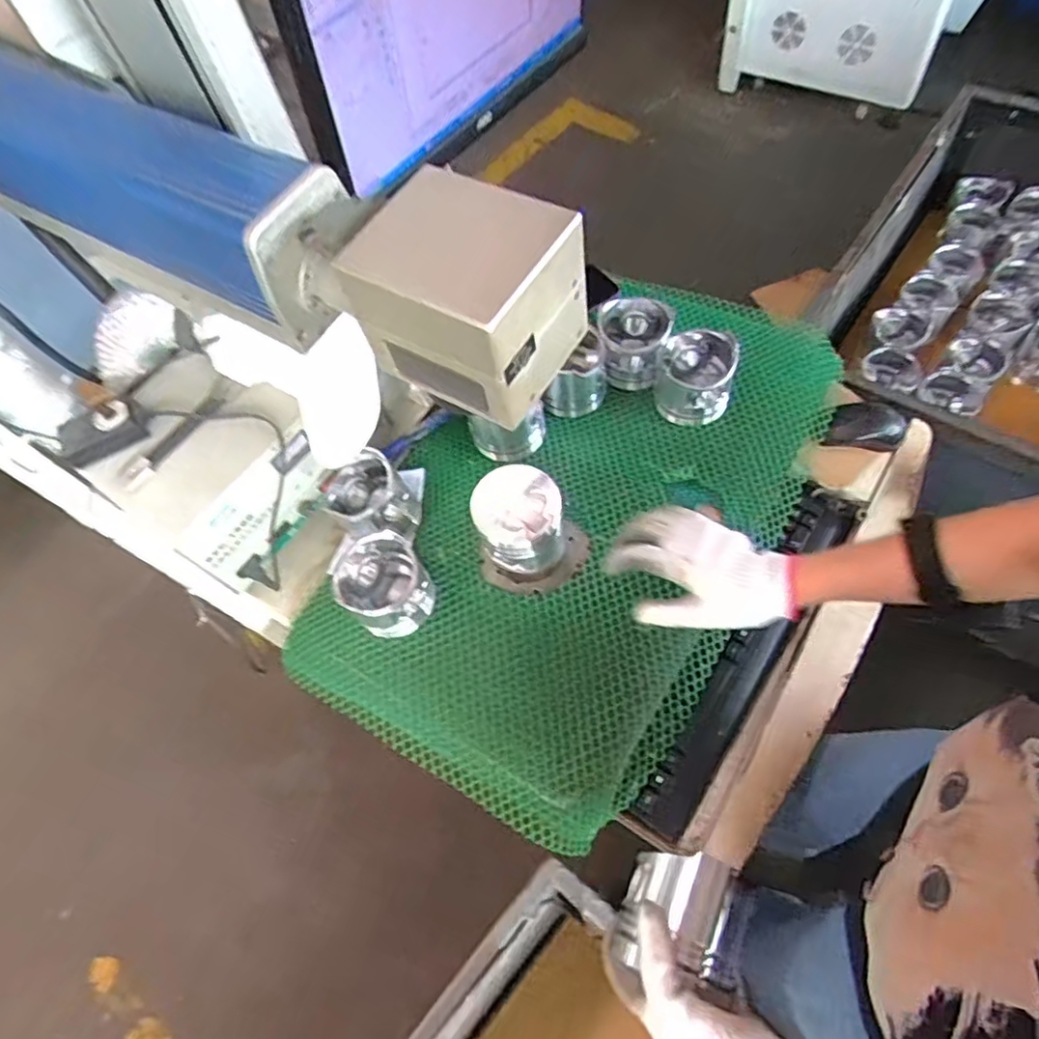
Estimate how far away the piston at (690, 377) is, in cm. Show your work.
Edge pixels: (696, 329), (696, 426)
Actual size ≈ 11.8 cm
Size in pixels = 426 − 329 = 97 px
Focal length ≈ 660 px
Distance from the camera = focal length × actual size ÷ size in pixels = 660 × 11.8 ÷ 97 = 80.3 cm
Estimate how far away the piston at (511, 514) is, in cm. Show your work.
Edge pixels: (519, 463), (520, 577)
Actual size ≈ 12.2 cm
Size in pixels = √((520 − 519)² + (577 − 463)²) = 114 px
Distance from the camera = focal length × actual size ÷ size in pixels = 660 × 12.2 ÷ 114 = 70.6 cm
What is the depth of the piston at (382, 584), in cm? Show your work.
Edge pixels: (384, 530), (384, 639)
Actual size ≈ 11.7 cm
Size in pixels = 639 − 530 = 109 px
Distance from the camera = focal length × actual size ÷ size in pixels = 660 × 11.7 ÷ 109 = 70.8 cm
